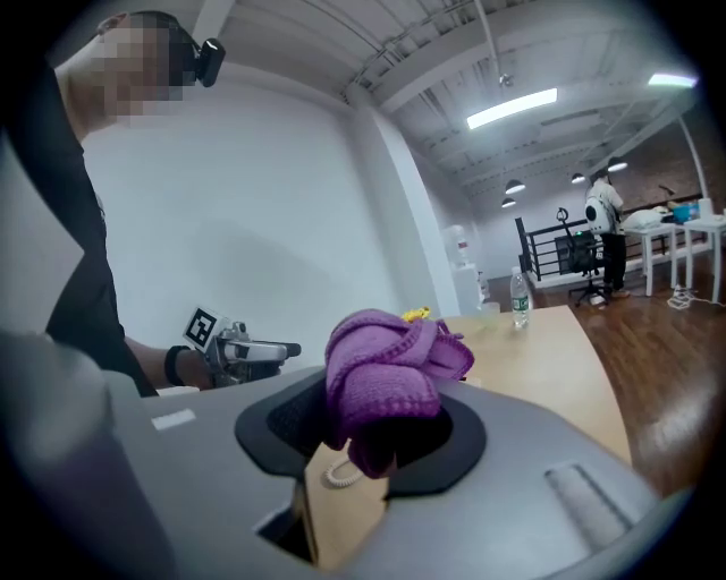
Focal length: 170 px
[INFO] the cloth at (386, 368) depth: 7.1 cm
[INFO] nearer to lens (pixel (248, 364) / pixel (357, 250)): Pixel (248, 364)
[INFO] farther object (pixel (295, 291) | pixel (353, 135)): Pixel (353, 135)
